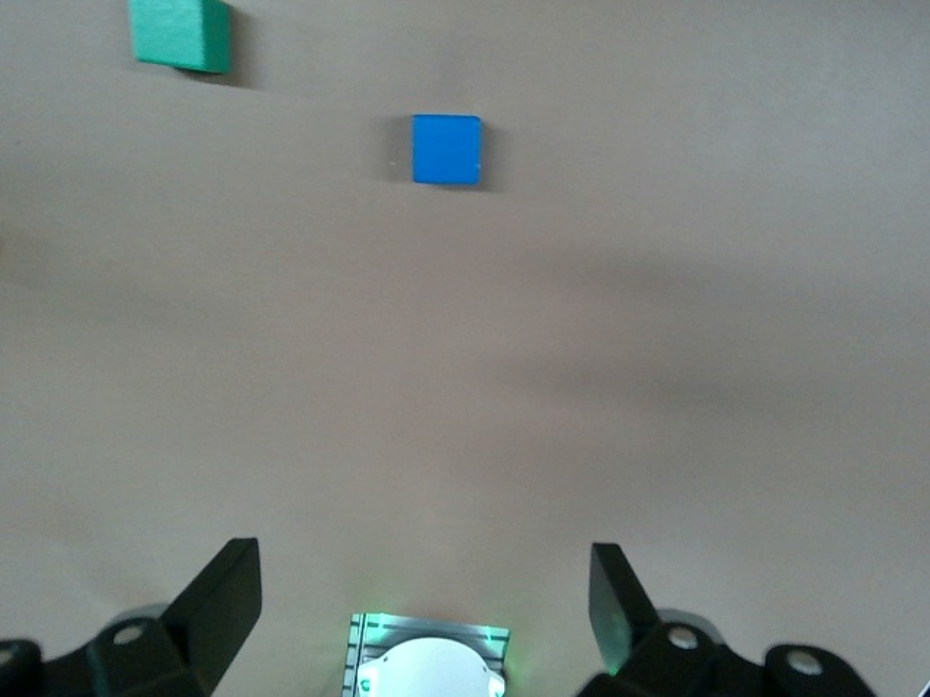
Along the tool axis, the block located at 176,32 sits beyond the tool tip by 25.6 cm.
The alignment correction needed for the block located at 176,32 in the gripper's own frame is 19.0 cm left and 25.4 cm up.
